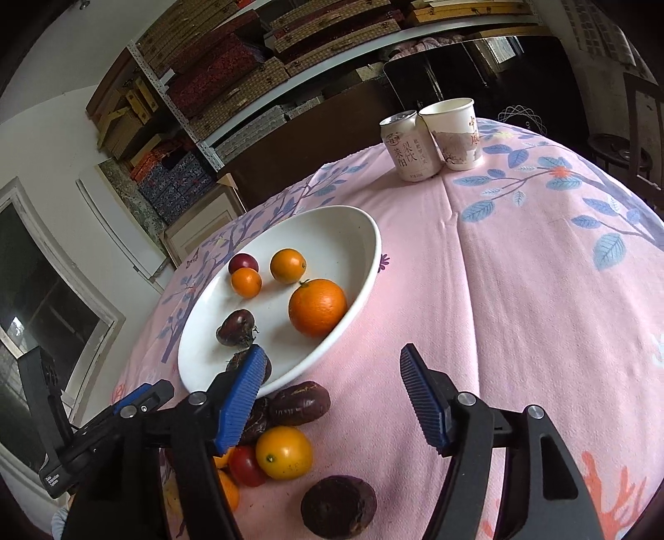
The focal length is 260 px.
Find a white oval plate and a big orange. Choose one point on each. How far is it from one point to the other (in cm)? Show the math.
White oval plate: at (337, 241), depth ≈ 28.4 cm
Big orange: at (316, 306), depth ≈ 17.6 cm
Difference across the image ≈ 6.5 cm
Depth difference = 28.4 − 17.6 = 10.8 cm
Total distance = √(difference across the image² + depth difference²) = √(6.5² + 10.8²) = 12.6 cm
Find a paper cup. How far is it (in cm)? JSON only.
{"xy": [450, 121], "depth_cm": 22.3}
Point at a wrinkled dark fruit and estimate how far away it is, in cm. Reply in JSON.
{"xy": [301, 403], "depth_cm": 13.9}
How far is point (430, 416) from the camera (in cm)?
7.3
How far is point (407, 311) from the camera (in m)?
0.182
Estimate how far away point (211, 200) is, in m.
1.145
